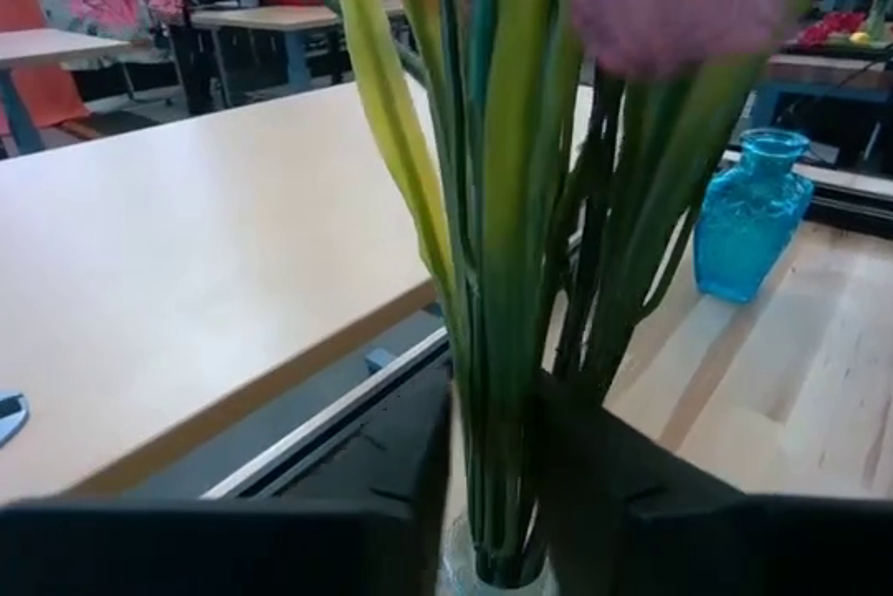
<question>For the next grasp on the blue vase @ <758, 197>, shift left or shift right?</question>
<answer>That's right.</answer>
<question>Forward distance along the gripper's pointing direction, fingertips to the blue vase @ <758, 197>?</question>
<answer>Still 299 mm.</answer>
